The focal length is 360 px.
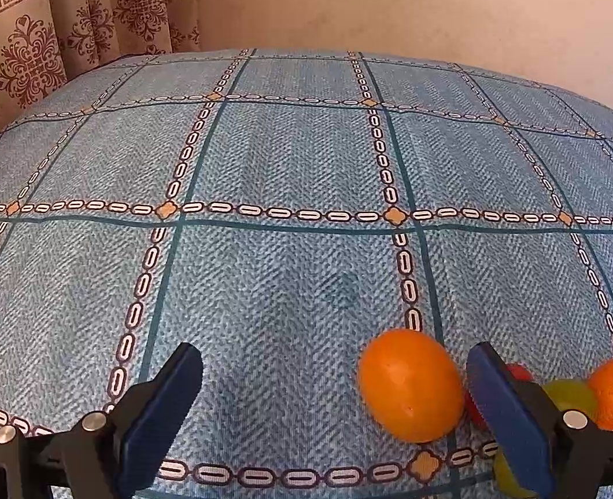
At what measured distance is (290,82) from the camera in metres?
0.297

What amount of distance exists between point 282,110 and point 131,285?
0.172 metres

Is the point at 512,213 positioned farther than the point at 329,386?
Yes

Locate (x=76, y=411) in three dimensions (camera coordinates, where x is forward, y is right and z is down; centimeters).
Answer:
(11.5, -9.7, 6.7)

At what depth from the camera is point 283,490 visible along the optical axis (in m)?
0.107

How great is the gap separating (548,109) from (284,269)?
0.360m

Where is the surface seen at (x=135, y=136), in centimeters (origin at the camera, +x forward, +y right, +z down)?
(23.1, -12.6, -8.2)

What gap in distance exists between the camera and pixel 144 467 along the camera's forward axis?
2.70 inches

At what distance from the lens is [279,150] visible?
224 millimetres

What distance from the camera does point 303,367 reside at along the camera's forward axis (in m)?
0.138

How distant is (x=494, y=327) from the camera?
0.494 ft

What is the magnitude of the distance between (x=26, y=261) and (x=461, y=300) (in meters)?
0.239

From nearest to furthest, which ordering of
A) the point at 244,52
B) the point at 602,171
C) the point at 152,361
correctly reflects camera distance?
1. the point at 152,361
2. the point at 602,171
3. the point at 244,52

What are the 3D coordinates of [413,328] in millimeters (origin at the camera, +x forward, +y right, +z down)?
(152, 48, 35)

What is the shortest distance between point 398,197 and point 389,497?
0.158 metres

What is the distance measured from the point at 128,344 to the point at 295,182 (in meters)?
0.128

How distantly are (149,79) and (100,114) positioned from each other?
0.076 metres

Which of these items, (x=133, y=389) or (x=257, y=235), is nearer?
(x=133, y=389)

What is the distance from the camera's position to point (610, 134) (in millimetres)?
285

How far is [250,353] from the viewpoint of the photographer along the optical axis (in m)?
0.137

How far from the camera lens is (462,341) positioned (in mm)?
147

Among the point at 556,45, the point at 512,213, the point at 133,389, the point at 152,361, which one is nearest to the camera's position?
the point at 133,389

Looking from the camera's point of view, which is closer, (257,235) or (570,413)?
(570,413)
